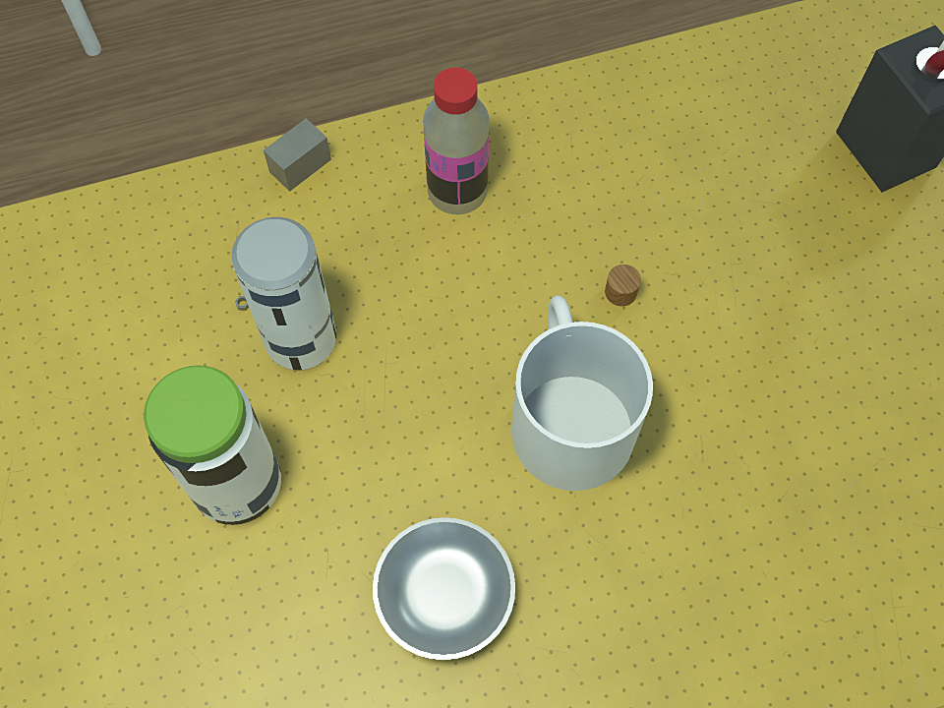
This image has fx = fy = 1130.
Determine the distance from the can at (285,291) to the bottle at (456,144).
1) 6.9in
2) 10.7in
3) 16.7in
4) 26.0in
1
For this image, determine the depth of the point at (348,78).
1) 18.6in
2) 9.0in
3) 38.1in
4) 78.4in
4
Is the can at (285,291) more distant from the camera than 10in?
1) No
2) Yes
2
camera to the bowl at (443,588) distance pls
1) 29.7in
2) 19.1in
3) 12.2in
1
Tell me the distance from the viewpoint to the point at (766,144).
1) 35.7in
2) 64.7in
1
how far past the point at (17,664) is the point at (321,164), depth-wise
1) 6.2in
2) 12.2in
1
